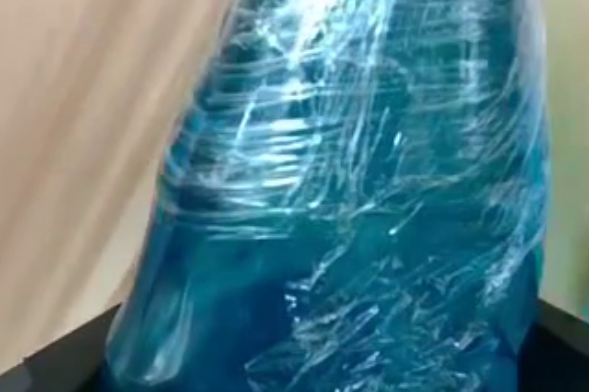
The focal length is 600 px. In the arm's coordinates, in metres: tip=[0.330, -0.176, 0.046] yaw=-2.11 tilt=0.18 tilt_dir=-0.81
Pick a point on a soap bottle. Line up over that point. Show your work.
Soap bottle: at (337, 251)
Where the gripper would land: (340, 319)
Gap right in the picture ≈ -0.007 m
Gap up in the picture ≈ 0.023 m
Picture right, in the arm's axes = (cos(yaw), sin(yaw)) = (cos(-2.11), sin(-2.11)) = (-0.513, -0.858)
Picture up, in the arm's axes = (-sin(yaw), cos(yaw)) = (0.858, -0.513)
Move = gap right × picture right + gap up × picture up = -0.007 × (-0.513, -0.858) + 0.023 × (0.858, -0.513) = (0.023, -0.006) m
Goal = tip + move = (0.330, -0.176) + (0.023, -0.006) = (0.353, -0.182) m
Length of the move = √(0.023² + (-0.006)²) = 0.024 m
Already lined up (within 0.02 m)? 0.024 ≥ 0.02, so no
